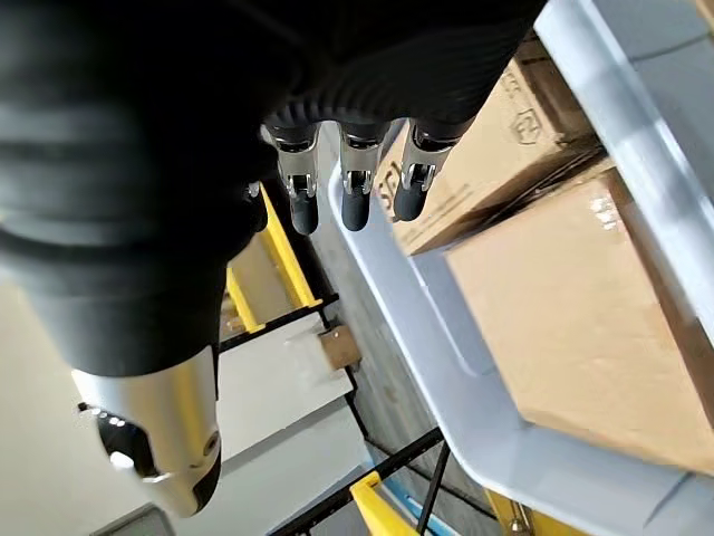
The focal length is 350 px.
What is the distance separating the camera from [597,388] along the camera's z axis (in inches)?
14.24

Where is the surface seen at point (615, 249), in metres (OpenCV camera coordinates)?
(0.227, -0.030, 0.291)

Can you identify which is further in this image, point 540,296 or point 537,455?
point 537,455

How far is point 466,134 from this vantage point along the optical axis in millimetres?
327

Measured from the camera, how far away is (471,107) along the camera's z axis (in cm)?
9.3

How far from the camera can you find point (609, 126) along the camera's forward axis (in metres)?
0.199

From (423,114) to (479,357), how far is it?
0.539 meters

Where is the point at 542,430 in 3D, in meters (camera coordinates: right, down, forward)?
(0.291, 0.208, 0.507)

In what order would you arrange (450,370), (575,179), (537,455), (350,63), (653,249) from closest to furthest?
(350,63)
(653,249)
(575,179)
(537,455)
(450,370)

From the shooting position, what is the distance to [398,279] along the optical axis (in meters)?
0.559

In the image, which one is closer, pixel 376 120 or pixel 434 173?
pixel 376 120

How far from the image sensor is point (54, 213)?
0.048 meters

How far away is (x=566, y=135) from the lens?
262mm

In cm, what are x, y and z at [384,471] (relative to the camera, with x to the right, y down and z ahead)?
(13.0, 54.6, 103.6)

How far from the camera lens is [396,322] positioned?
55.5cm

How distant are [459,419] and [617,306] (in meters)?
0.318

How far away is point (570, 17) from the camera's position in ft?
0.649

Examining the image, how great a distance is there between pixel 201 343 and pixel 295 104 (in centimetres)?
5.4

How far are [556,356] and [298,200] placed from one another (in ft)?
1.207

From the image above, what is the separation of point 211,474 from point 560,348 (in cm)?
40.4

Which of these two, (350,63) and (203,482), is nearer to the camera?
(350,63)

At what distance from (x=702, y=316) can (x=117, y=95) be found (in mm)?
290

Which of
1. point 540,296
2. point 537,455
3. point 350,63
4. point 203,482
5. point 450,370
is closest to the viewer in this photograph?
point 350,63
